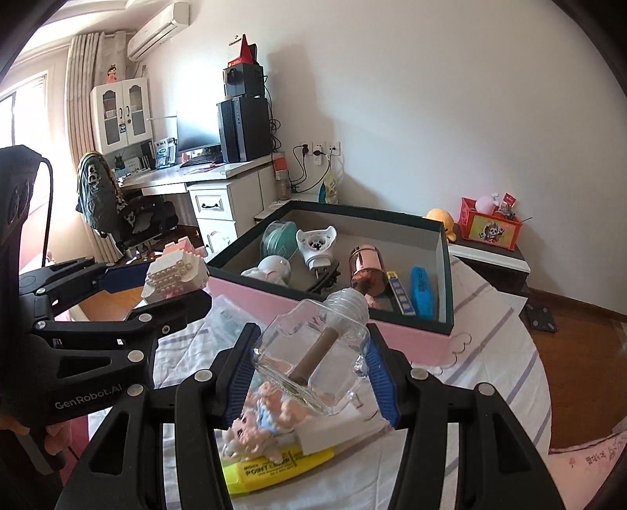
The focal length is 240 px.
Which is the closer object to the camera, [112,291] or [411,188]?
[112,291]

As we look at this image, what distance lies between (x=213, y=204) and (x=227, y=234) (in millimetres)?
179

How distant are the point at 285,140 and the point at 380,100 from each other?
640 millimetres

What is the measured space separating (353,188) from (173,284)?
139.3 cm

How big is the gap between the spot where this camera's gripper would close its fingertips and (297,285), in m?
0.194

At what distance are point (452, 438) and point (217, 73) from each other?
6.788 feet

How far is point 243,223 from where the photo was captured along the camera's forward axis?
1239 millimetres

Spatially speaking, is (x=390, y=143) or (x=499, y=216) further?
(x=390, y=143)

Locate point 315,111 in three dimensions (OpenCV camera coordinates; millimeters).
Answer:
(38, -922, 1200)

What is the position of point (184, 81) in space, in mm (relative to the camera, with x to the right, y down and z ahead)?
(-1033, -1555, 1341)

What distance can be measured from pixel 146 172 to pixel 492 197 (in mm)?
2620

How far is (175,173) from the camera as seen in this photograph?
1.308 meters

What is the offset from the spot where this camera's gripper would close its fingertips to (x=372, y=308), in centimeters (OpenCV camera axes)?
(5.5, -0.1, 7.9)

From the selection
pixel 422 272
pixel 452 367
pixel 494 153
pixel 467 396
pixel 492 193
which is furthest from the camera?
pixel 492 193

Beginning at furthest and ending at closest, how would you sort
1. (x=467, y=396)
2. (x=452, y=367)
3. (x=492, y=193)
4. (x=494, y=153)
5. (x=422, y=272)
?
(x=492, y=193) → (x=494, y=153) → (x=422, y=272) → (x=452, y=367) → (x=467, y=396)

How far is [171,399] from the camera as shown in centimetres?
6.3

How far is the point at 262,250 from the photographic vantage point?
1.171 feet

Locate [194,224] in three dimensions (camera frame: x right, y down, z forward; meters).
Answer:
(-1.158, -0.446, 2.215)

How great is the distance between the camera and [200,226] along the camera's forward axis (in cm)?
127.9

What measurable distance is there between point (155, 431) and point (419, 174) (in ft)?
4.682

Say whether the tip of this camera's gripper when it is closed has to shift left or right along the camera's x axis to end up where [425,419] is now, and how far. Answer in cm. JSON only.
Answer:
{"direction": "right", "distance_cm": 3.1}

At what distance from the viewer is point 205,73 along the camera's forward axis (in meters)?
1.258

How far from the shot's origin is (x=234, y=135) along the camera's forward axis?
1.116 metres

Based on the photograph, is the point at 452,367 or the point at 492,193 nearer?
the point at 452,367

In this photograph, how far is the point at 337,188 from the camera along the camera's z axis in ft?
4.680

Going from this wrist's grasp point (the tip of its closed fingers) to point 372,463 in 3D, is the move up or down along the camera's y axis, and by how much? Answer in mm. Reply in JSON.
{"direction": "down", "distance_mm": 115}

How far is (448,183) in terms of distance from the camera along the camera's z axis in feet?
3.692
